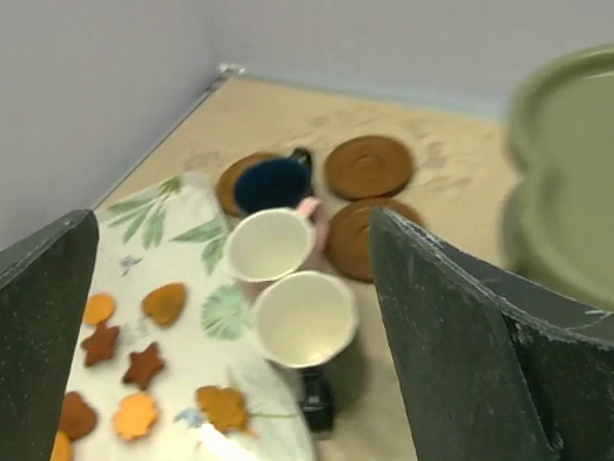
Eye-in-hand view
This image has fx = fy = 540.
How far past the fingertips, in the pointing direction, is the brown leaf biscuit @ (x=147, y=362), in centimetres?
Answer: Approximately 10.8cm.
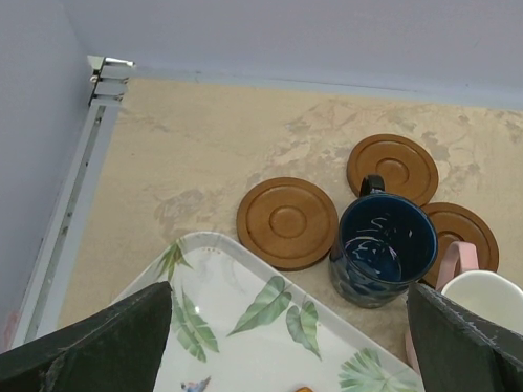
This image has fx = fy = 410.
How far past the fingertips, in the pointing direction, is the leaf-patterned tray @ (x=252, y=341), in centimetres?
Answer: Approximately 9.3cm.
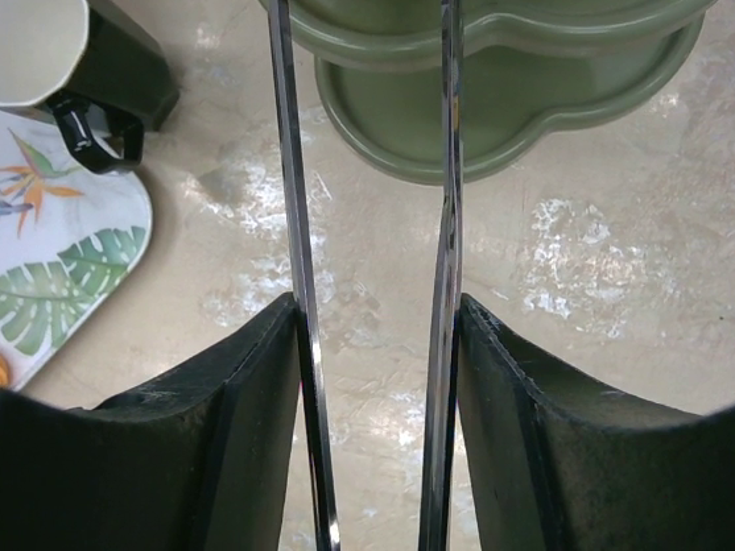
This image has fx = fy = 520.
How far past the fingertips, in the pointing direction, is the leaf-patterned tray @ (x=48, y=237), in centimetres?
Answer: Approximately 15.6cm.
